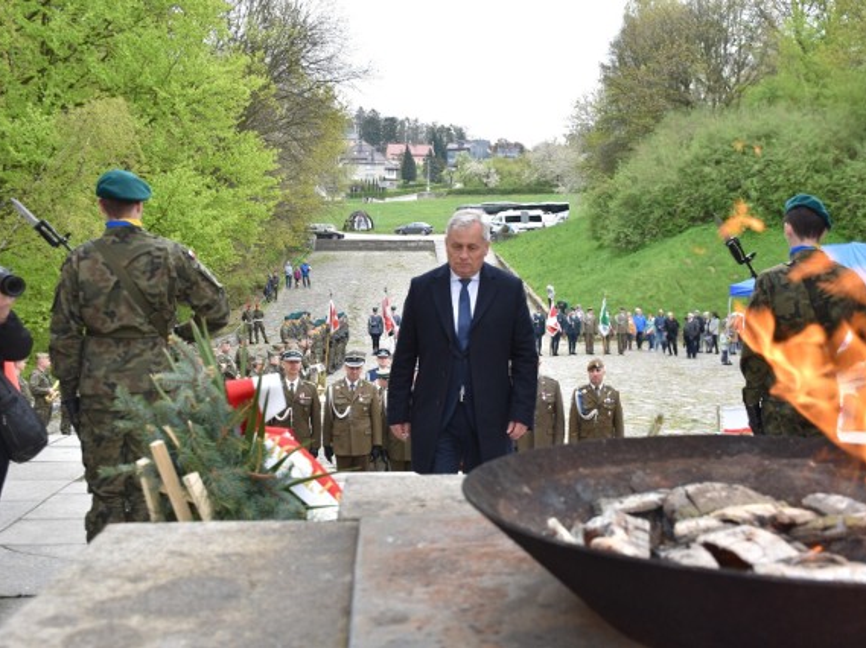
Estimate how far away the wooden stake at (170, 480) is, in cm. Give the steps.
Edges: (153, 441), (187, 521)
Actual size ≈ 30.4 cm
Size in the image = √((187 - 153)² + (521 - 441)²) = 87 px
Focal length ≈ 1050 px
Distance from the camera = focal length · actual size / size in the image = 1050 · 30.4 / 87 = 366.9 cm
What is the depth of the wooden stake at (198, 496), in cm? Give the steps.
Edges: (190, 473), (208, 521)
Actual size ≈ 18.2 cm
Size in the image = √((208 - 190)² + (521 - 473)²) = 51 px
Distance from the camera = focal length · actual size / size in the image = 1050 · 18.2 / 51 = 374.7 cm
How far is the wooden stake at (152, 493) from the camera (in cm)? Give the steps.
Edges: (143, 457), (161, 521)
Actual size ≈ 24.3 cm
Size in the image = √((161 - 143)² + (521 - 457)²) = 66 px
Distance from the camera = focal length · actual size / size in the image = 1050 · 24.3 / 66 = 386.6 cm
